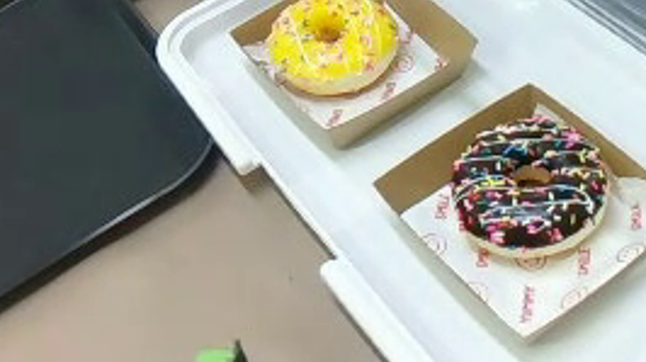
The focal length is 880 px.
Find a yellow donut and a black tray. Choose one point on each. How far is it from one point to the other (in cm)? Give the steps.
Yellow donut: pixel (333, 37), depth ~ 63.6 cm
Black tray: pixel (30, 127), depth ~ 64.3 cm
Difference in the image plane ~ 25.8 cm
Depth difference = 64.3 - 63.6 = 0.7 cm
Straight-line distance = sqrt(difference in the image plane**2 + depth difference**2) = sqrt(25.8**2 + 0.7**2) = 25.8 cm
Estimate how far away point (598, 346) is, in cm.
46.8
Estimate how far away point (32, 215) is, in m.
0.579
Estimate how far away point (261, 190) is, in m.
0.575
